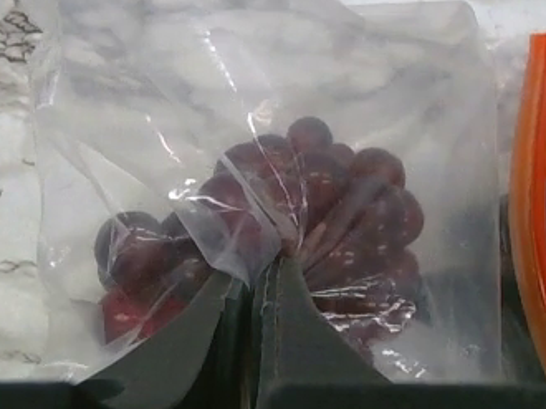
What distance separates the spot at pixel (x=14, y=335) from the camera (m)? 0.274 m
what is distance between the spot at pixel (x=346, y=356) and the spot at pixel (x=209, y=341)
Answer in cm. 2.0 cm
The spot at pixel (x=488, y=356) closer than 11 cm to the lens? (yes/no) No
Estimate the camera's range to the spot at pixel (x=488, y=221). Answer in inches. 10.8 in
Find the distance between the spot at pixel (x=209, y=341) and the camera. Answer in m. 0.093 m
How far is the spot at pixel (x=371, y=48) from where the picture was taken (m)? 0.325 m
